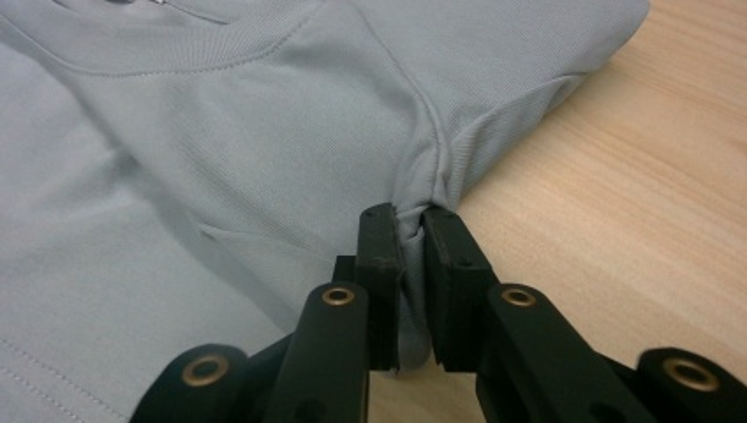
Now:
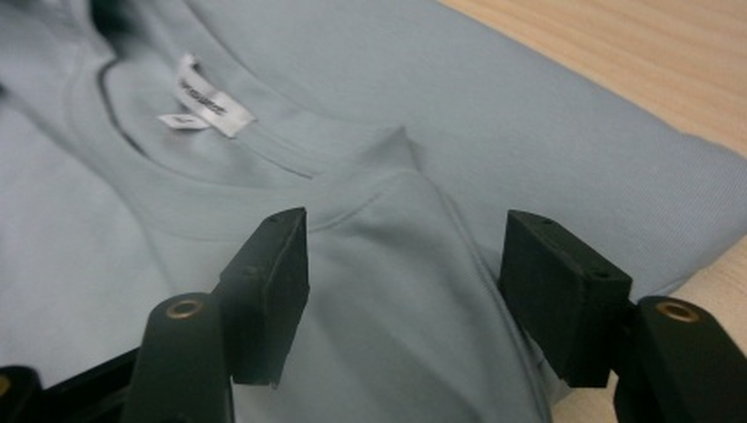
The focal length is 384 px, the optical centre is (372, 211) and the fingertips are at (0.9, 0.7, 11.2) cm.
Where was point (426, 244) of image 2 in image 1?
[352, 57]
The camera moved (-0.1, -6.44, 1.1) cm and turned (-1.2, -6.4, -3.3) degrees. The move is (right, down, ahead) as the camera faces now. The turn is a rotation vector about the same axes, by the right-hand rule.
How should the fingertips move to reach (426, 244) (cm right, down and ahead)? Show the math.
In image 1: (352, 57)
Lens distortion: small
Without the rotation = (352, 57) rotated by (1.2, 6.4, 3.3) degrees = (404, 48)
Shift in y = 48 - 244 = -196 px
Pixels from centre = 48 - 211 = -163 px
Depth = (focal length * move down - pixels from centre * move ahead) / shift = (384 * (-6.44) - (-163) * 1.1) / (-196) = (-2472.96 - (-179.3)) / (-196) = -2293.66 / (-196) = 11.7 cm
Right of the camera = (x - centre x) * depth / focal length = (426 - 372) * 11.7 / 384 = 1.6 cm
Down from the camera = (y - centre y) * depth / focal length = (244 - 211) * 11.7 / 384 = 1.0 cm
Offset = (right, down, depth) - fingertips = (1.6, 1.0, 11.7) - (0.9, 0.7, 11.2) = (0.7, 0.3, 0.5) cm
If I closed now, would that point be between the fingertips? yes
